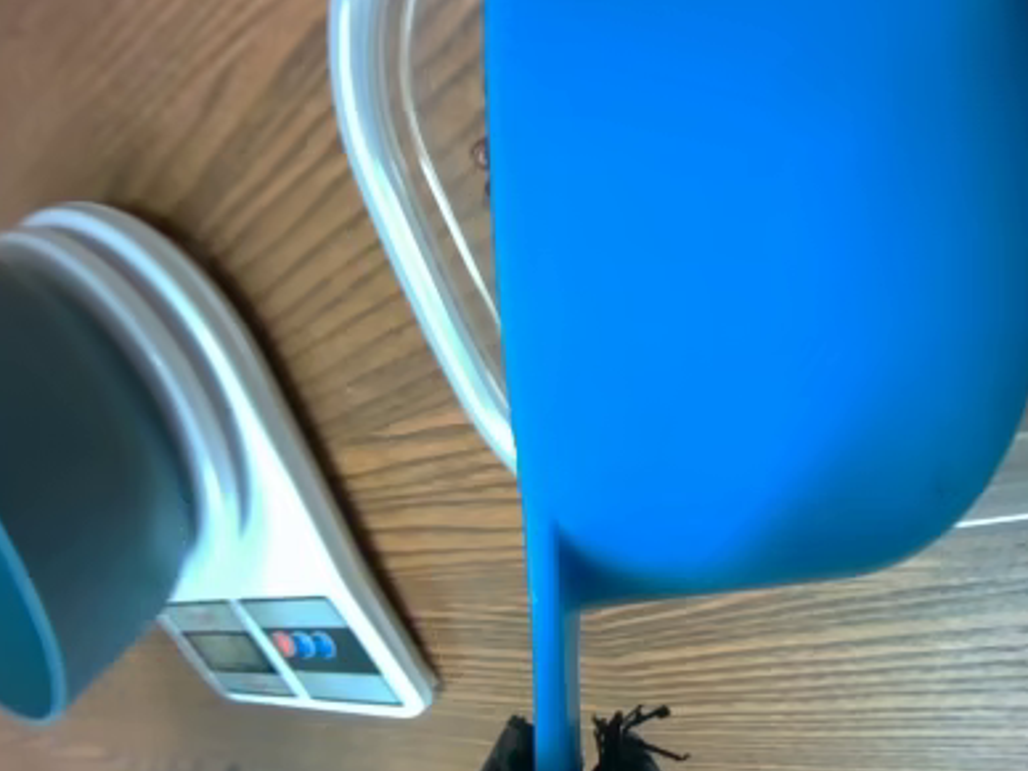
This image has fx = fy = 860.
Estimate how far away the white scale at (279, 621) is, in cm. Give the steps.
True size ≈ 21.6 cm
Edge pixels: (59, 207), (329, 709)
Apparent size = √((329 − 59)² + (709 − 207)²) = 570 px
Depth = focal length × true size ÷ apparent size = 860 × 21.6 ÷ 570 = 32.6 cm
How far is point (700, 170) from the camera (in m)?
0.081
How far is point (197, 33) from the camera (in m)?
0.253
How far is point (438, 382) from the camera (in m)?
0.263
